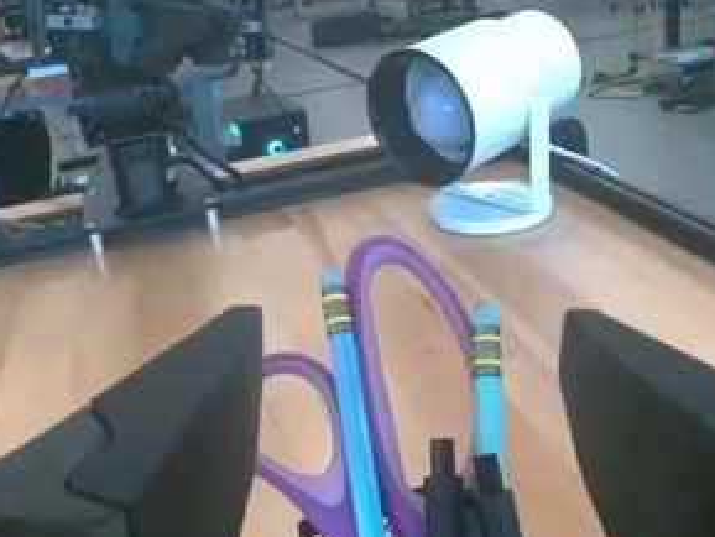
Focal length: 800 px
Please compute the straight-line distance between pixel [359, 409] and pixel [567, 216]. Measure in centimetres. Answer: 48.5
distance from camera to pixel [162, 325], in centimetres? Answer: 56.2
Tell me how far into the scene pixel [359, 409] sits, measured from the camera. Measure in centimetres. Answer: 21.1
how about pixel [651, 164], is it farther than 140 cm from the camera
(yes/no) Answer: Yes
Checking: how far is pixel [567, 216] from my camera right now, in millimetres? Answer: 658
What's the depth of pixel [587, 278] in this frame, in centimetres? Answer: 55.2
